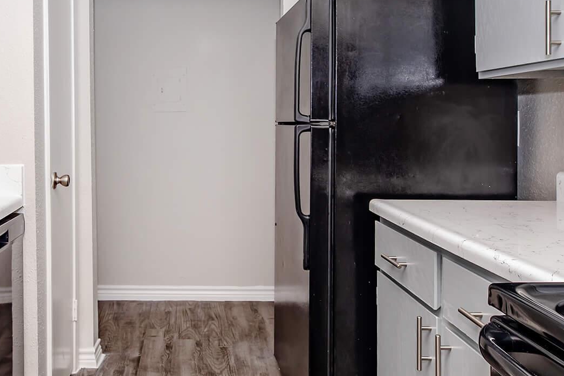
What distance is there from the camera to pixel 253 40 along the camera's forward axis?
161 inches

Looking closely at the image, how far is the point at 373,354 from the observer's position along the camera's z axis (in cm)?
231

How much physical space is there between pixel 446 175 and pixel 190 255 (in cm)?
227

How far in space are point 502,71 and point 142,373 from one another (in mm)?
1965

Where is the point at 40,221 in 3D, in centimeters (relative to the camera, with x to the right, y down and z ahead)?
(-83, 12, 220)

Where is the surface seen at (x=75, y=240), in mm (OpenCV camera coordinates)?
(-923, 233, 2871)

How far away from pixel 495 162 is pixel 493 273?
38.8 inches

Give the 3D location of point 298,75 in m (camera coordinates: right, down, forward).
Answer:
(0.05, -0.40, 2.37)

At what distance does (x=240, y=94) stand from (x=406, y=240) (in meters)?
2.40

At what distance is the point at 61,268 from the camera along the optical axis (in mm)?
2588

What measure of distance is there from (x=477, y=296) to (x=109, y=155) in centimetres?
301

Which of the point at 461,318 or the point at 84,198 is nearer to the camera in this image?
the point at 461,318

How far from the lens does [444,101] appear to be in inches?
89.4

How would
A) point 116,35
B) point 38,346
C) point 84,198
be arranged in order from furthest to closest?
point 116,35 > point 84,198 > point 38,346

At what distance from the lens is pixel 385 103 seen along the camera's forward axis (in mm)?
2235

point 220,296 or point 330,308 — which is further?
point 220,296

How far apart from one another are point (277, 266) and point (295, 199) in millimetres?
591

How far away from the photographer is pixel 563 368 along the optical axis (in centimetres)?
85

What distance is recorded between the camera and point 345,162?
7.33 ft

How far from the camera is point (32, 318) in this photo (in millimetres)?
2156

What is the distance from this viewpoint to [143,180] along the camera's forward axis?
4107mm

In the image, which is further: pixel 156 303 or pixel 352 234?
pixel 156 303

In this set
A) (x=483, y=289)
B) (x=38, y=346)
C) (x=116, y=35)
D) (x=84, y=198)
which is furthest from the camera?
(x=116, y=35)
